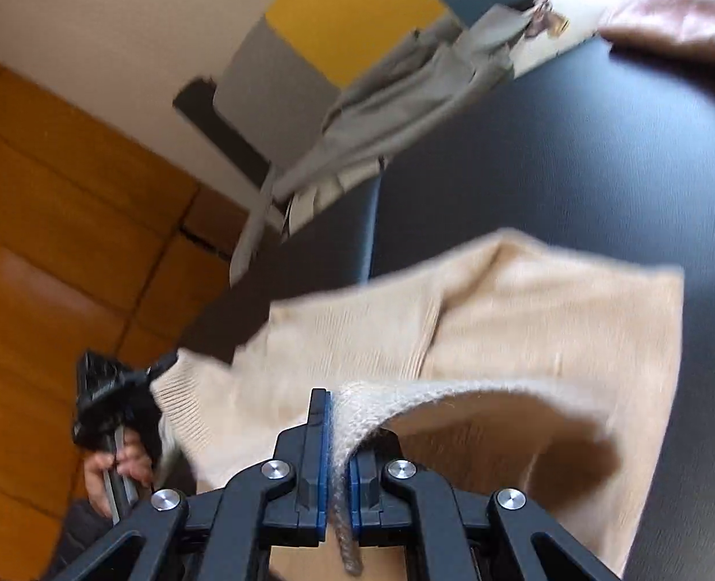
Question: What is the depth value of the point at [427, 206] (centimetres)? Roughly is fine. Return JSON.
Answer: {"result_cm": 35}

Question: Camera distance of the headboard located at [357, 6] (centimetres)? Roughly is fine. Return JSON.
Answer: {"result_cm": 69}

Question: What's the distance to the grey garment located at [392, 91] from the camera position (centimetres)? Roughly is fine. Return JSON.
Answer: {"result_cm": 72}

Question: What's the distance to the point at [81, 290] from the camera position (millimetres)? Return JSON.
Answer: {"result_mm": 981}

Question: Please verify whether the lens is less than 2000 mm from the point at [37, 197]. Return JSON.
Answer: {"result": true}

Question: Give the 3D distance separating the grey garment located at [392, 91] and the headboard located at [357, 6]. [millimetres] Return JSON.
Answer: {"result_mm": 278}

